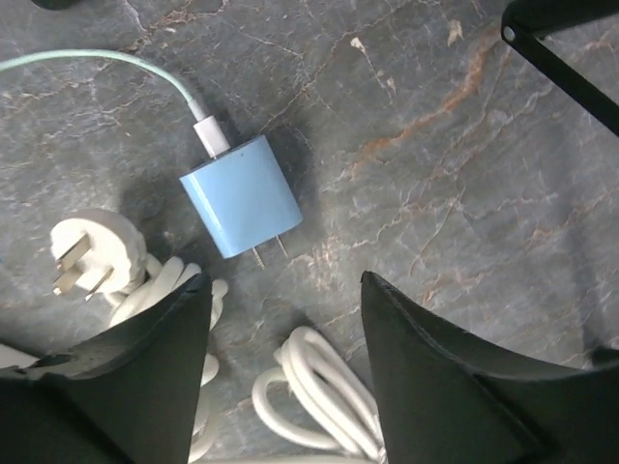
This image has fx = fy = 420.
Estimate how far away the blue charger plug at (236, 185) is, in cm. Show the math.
Actual size ≈ 4.1 cm
Edge pixels: (221, 156), (264, 241)
Size in pixels = √((264 - 221)² + (241 - 156)²) = 95 px
Distance = focal length · actual size / size in pixels = 420 · 4.1 / 95 = 18.1 cm
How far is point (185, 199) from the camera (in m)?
0.21
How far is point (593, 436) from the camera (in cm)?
4.0
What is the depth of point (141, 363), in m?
0.08
